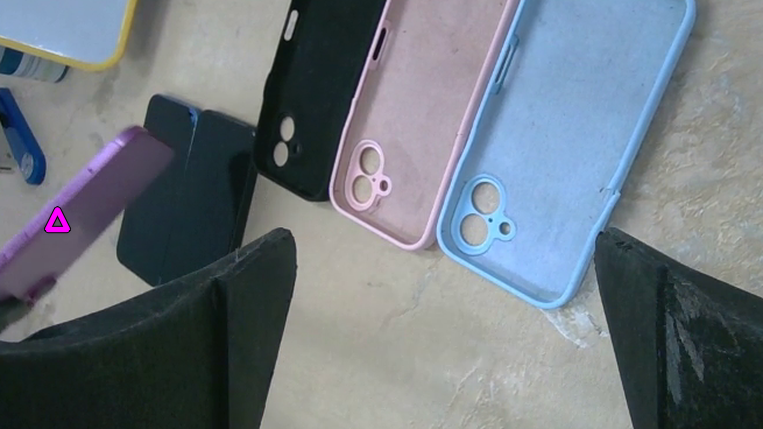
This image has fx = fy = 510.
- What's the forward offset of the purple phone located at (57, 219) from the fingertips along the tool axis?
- About 7.5 cm.
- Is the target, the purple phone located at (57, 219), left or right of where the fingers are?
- Left.
